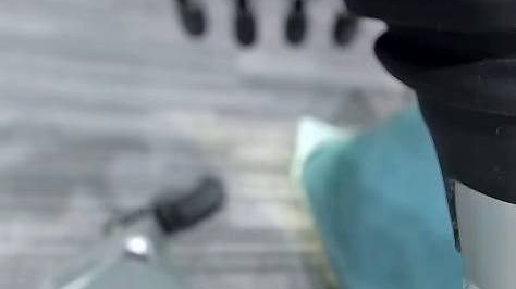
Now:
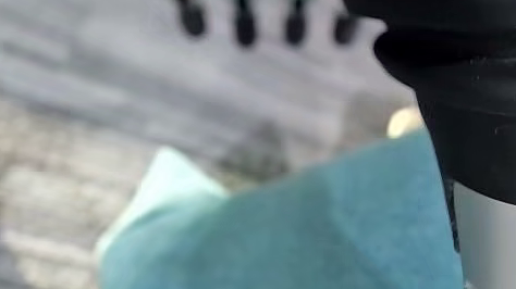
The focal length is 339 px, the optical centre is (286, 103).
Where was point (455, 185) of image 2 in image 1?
on the gripper
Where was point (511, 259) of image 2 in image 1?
on the gripper
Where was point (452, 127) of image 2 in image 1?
on the gripper
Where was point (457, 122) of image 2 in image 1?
on the gripper
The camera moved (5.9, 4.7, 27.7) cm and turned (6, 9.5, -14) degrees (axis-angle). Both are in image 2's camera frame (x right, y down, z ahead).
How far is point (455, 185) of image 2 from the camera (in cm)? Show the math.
Same point in image 1: it moves with the camera, so can't triangulate
Depth by eye ≈ 9.1 cm
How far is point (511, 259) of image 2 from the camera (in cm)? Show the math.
Same point in image 1: it moves with the camera, so can't triangulate
Depth by eye ≈ 8.5 cm
